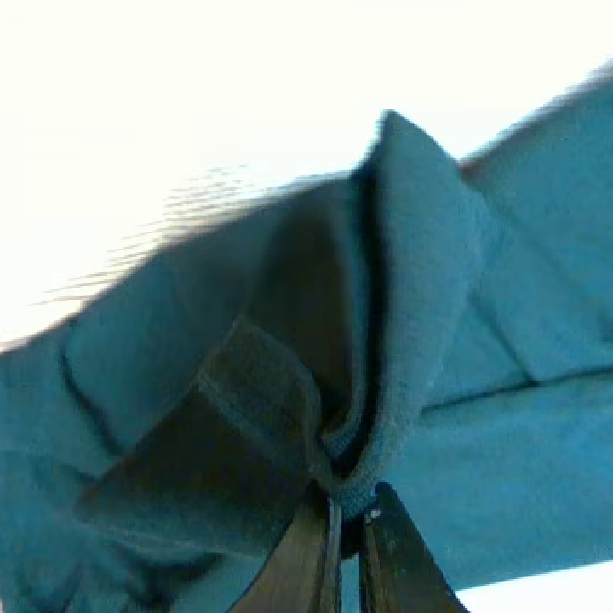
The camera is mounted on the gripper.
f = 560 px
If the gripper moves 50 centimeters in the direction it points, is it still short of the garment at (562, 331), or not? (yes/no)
No

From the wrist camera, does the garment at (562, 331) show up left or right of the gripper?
Right

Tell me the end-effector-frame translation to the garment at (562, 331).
Right: 12.5 centimeters, down: 8.6 centimeters and forward: 22.0 centimeters

